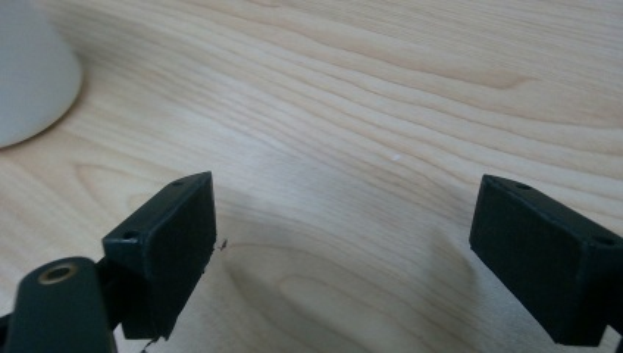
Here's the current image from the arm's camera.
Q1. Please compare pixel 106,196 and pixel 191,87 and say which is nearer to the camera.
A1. Should be pixel 106,196.

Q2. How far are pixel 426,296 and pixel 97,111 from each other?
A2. It comes to 6.2 inches.

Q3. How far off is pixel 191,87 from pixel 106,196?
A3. Roughly 2.4 inches in a straight line.

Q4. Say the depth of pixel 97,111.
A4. The depth is 5.7 inches.

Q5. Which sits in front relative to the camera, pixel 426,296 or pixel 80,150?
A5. Should be pixel 426,296.

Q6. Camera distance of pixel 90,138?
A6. Roughly 5.4 inches.

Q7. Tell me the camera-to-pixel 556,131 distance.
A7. Its depth is about 5.0 inches.

